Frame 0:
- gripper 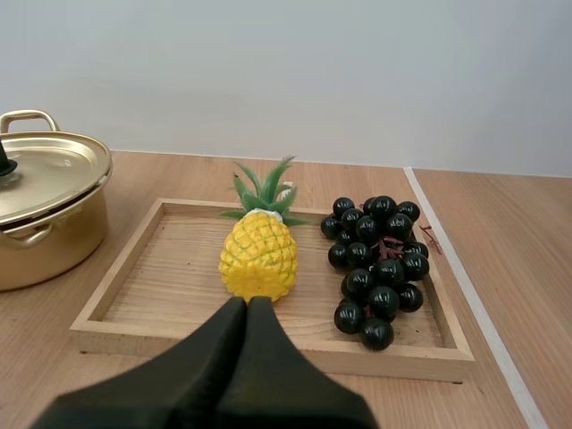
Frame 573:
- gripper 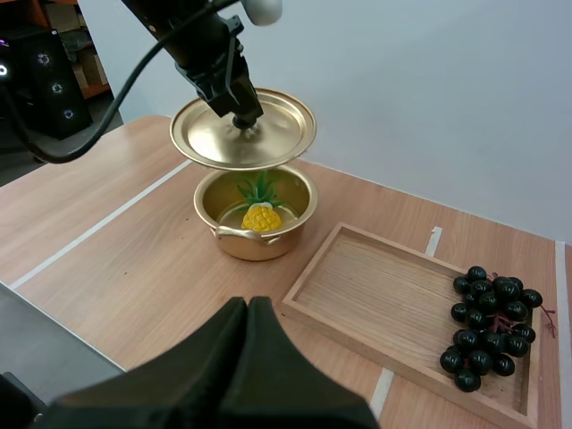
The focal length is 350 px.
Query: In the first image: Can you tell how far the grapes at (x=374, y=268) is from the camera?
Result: Measured from the camera, the grapes at (x=374, y=268) are 25.3 cm away.
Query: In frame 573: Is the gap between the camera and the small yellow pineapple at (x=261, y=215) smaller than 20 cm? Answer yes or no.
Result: No
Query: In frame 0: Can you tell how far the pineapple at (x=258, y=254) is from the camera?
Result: As far as I can tell, the pineapple at (x=258, y=254) is 23.1 cm from the camera.
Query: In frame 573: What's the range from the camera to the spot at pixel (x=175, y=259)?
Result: The estimated depth of the spot at pixel (x=175, y=259) from the camera is 47.0 cm.
